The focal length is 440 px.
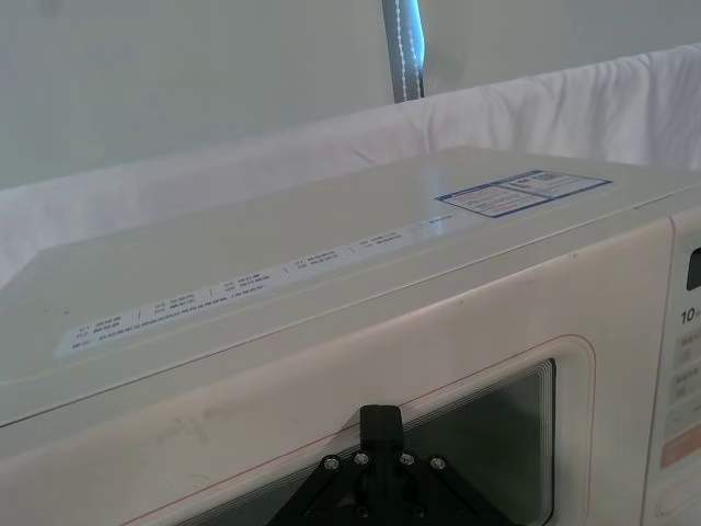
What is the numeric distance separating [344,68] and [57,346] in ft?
2.127

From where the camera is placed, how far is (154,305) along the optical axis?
212mm

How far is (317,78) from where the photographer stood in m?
0.709

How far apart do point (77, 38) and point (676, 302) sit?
0.748m

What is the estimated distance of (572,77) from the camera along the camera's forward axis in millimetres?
570

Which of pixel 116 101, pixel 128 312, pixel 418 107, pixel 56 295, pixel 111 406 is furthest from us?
pixel 116 101

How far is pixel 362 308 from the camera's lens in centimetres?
17.9

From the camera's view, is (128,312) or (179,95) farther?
(179,95)

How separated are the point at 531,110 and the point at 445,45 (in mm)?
286

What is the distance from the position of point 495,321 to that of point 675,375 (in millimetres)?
146

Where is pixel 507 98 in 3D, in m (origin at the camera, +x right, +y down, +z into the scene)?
(0.195, -0.210, 0.546)

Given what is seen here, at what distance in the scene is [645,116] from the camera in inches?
24.52

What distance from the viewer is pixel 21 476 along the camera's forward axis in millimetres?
127

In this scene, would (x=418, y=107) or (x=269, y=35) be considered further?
(x=269, y=35)

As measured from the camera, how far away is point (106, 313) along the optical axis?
21.2 cm

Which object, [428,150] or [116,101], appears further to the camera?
[116,101]

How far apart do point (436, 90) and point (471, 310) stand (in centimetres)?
69.0

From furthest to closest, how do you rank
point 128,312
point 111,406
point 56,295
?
point 56,295 > point 128,312 > point 111,406

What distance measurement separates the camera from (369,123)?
50.3 cm

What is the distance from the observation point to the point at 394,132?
0.509 m

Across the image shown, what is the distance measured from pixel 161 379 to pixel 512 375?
147mm

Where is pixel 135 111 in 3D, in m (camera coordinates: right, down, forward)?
(-0.331, -0.232, 0.652)

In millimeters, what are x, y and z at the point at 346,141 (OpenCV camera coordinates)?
(-8, -139, 495)
